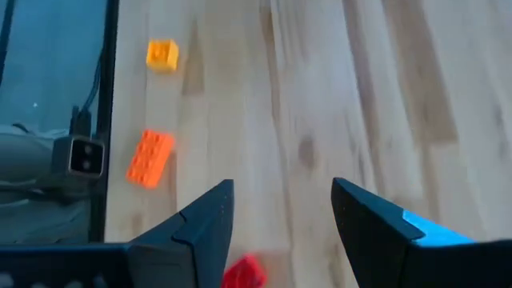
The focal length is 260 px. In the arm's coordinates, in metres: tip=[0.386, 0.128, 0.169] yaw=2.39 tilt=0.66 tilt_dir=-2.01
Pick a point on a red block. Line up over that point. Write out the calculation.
Red block: at (244, 275)
Going straight down, the gripper lands at: (307, 204)
Offset right in the picture ≈ -0.061 m
Offset up in the picture ≈ -0.068 m
Picture right, in the arm's axes = (cos(yaw), sin(yaw)) = (cos(2.39), sin(2.39)) = (-0.731, 0.683)
Picture up, in the arm's axes = (-sin(yaw), cos(yaw)) = (-0.683, -0.731)
Move = offset right × picture right + offset up × picture up = -0.061 × (-0.731, 0.683) + (-0.068) × (-0.683, -0.731) = (0.091, 0.008) m
New position = tip + move = (0.386, 0.128) + (0.091, 0.008) = (0.477, 0.136) m
Length of the move = √(0.091² + 0.008²) = 0.091 m
Already lined up (within 0.02 m)? 0.091 ≥ 0.02, so no
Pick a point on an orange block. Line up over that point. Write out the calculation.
Orange block: at (155, 145)
Going straight down, the gripper lands at: (307, 204)
Offset right in the picture ≈ -0.168 m
Offset up in the picture ≈ 0.065 m
Picture right, in the arm's axes = (cos(yaw), sin(yaw)) = (cos(2.39), sin(2.39)) = (-0.731, 0.683)
Picture up, in the arm's axes = (-sin(yaw), cos(yaw)) = (-0.683, -0.731)
Move = offset right × picture right + offset up × picture up = -0.168 × (-0.731, 0.683) + 0.065 × (-0.683, -0.731) = (0.078, -0.162) m
New position = tip + move = (0.386, 0.128) + (0.078, -0.162) = (0.464, -0.034) m
Length of the move = √(0.078² + (-0.162)²) = 0.180 m
Already lined up (within 0.02 m)? 0.180 ≥ 0.02, so no
